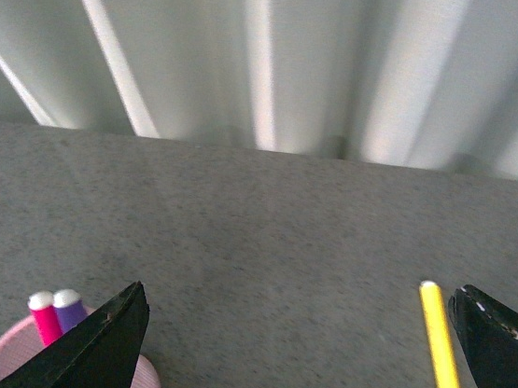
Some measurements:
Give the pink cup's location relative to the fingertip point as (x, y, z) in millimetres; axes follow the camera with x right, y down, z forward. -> [-174, 69, 149]
